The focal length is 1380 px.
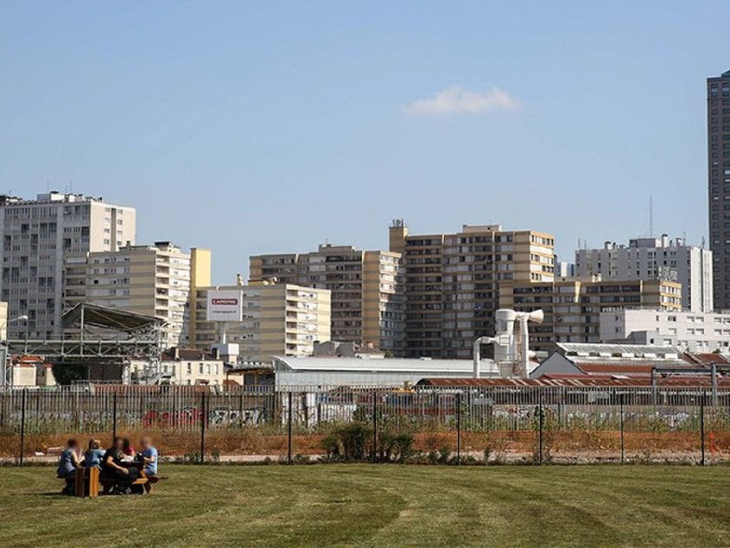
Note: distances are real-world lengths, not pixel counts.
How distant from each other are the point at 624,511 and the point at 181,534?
341 inches

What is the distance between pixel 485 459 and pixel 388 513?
53.9 feet

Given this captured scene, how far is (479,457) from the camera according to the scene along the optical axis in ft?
141

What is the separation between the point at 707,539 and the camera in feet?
72.2

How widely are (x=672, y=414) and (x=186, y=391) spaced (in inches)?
932

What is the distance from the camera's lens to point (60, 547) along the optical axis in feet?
68.6

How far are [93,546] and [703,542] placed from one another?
949 centimetres

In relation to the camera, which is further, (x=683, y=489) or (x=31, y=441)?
(x=31, y=441)

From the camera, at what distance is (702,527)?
23.5 metres

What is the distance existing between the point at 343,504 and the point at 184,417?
2501cm

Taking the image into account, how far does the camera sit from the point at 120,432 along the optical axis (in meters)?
46.4

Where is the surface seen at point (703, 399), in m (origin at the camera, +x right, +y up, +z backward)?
(12.30, -4.57, -49.83)

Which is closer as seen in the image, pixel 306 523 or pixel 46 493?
pixel 306 523

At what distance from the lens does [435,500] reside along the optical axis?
27.9 m

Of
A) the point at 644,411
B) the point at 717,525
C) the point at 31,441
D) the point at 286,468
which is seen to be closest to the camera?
the point at 717,525

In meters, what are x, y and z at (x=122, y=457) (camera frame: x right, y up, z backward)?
(-5.33, -4.03, -30.41)

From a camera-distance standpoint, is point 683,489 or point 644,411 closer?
point 683,489

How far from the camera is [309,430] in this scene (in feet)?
166

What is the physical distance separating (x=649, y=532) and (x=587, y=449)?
75.0 feet

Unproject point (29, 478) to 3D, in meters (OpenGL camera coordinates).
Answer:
(-8.46, -5.16, -35.02)

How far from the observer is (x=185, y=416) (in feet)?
169

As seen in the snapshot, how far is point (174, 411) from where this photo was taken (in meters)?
50.4

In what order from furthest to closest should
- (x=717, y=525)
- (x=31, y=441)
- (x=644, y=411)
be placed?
(x=644, y=411), (x=31, y=441), (x=717, y=525)
